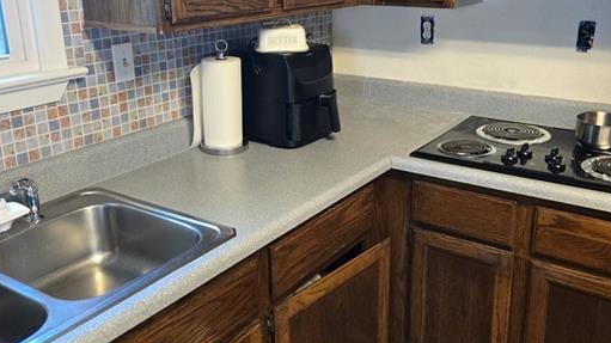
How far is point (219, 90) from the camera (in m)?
1.906
